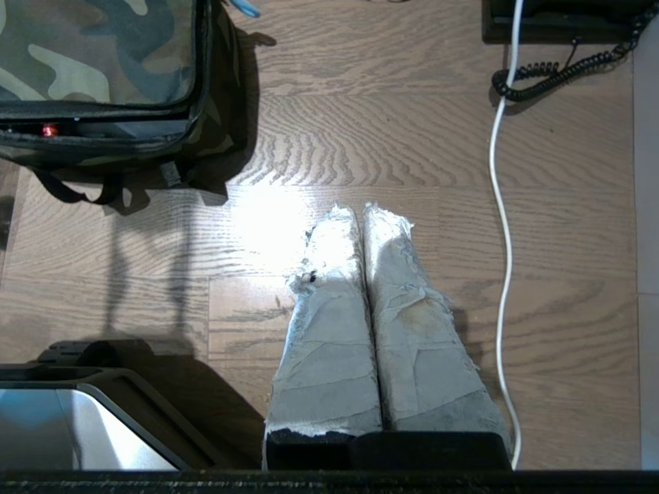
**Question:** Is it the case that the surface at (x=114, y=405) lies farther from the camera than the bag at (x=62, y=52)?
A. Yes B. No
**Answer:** B

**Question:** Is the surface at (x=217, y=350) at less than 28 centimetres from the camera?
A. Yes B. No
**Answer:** B

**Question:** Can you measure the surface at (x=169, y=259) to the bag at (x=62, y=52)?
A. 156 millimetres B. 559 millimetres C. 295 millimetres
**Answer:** C

